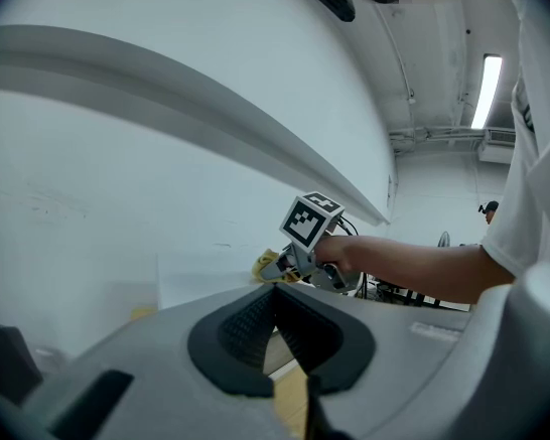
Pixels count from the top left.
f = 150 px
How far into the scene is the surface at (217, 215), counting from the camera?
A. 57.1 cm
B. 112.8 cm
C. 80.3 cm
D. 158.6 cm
A
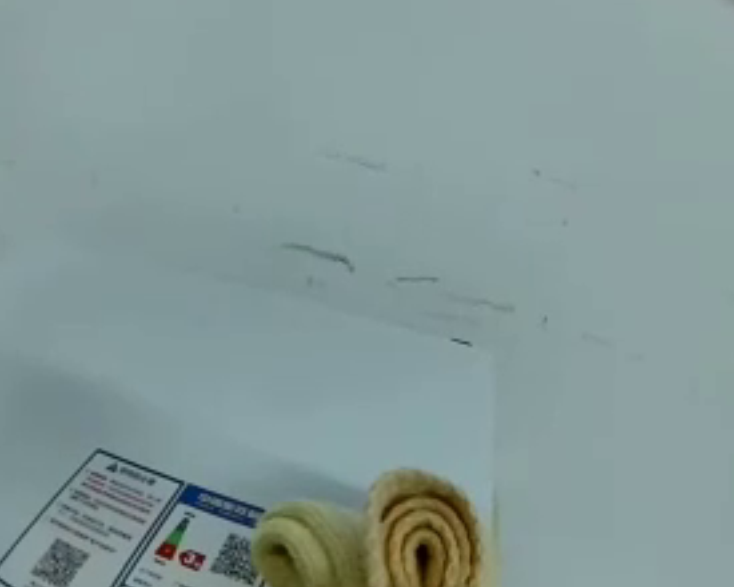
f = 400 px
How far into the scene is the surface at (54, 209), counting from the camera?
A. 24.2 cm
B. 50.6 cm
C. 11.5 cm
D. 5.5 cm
B
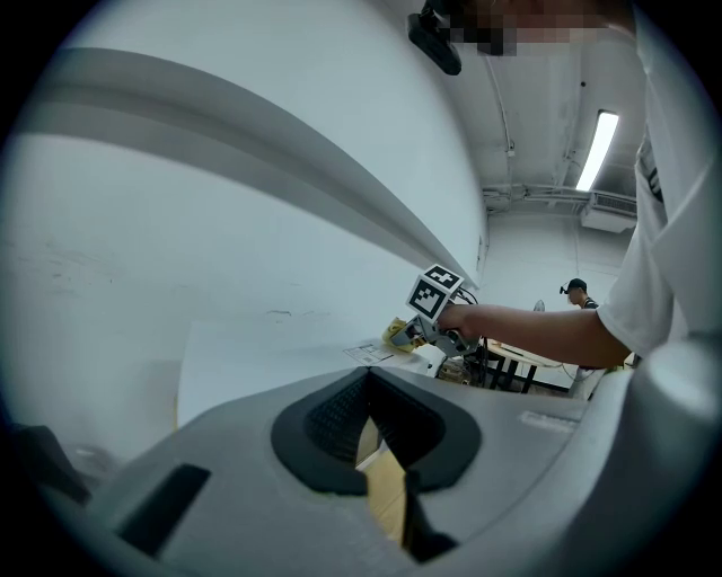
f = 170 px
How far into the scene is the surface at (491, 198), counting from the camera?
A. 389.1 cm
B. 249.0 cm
B
